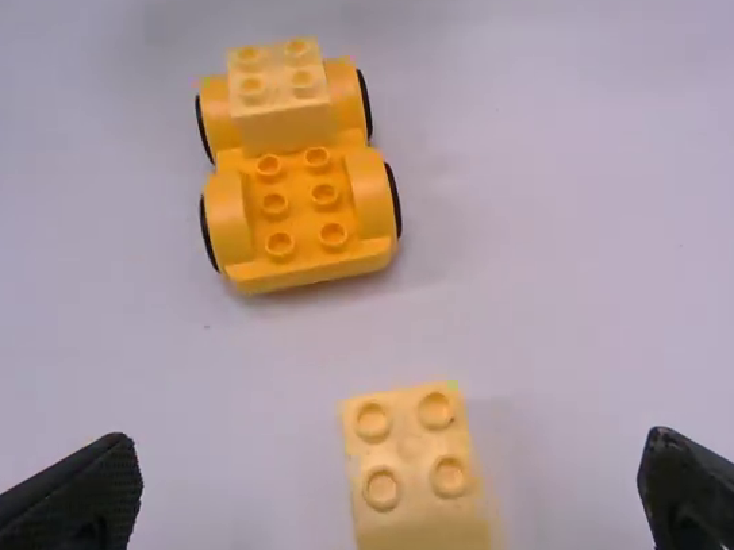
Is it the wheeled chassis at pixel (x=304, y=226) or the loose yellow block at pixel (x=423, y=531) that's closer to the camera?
The loose yellow block is closer to the camera.
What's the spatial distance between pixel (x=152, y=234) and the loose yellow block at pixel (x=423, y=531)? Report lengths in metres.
I'd say 0.137 m.
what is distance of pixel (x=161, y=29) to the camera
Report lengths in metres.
0.254 m.
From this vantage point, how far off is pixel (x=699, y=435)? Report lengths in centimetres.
14.7 cm, roughly.
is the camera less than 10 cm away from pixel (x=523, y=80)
No
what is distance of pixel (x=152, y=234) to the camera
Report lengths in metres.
0.191 m, roughly.
